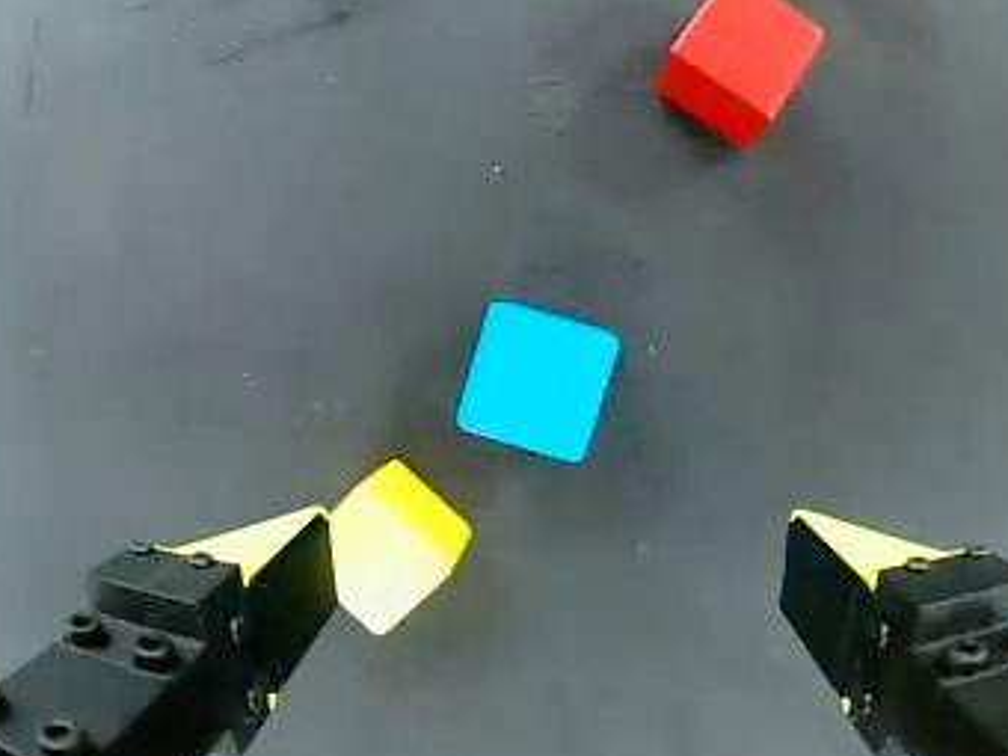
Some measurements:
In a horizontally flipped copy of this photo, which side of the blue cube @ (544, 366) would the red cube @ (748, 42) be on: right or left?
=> left
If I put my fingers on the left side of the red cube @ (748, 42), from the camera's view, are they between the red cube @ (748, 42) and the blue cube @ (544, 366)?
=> yes
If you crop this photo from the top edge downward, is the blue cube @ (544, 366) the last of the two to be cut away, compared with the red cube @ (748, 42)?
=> yes
